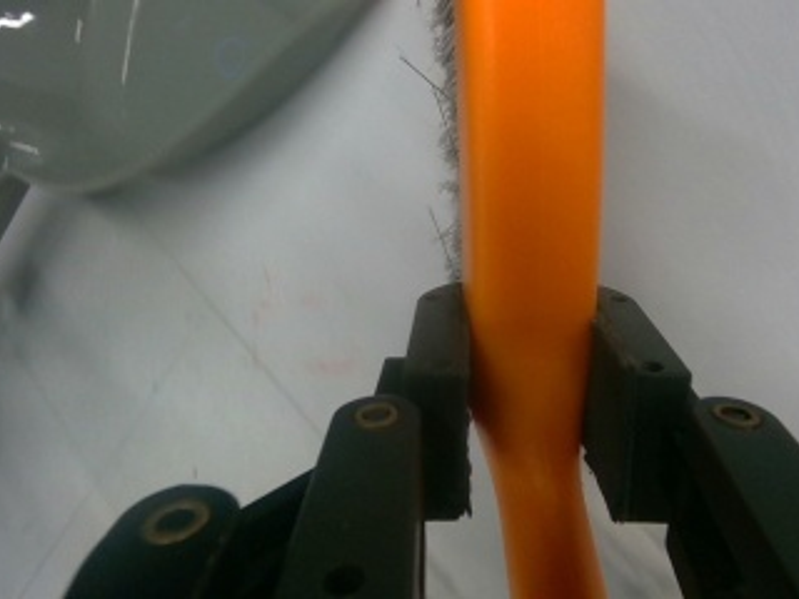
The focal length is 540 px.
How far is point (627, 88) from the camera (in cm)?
14.4
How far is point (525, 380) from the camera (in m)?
0.092
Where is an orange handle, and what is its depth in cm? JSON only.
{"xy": [530, 41], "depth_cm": 8.3}
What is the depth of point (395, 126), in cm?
17.5
